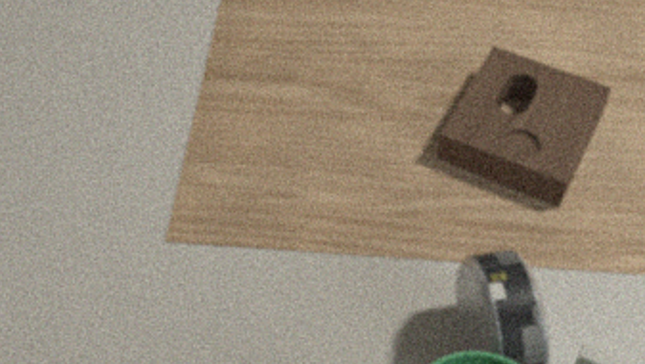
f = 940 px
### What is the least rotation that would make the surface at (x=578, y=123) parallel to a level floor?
1°

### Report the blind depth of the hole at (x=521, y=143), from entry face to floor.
4 mm

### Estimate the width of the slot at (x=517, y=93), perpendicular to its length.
25 mm

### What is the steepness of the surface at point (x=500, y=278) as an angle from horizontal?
8°

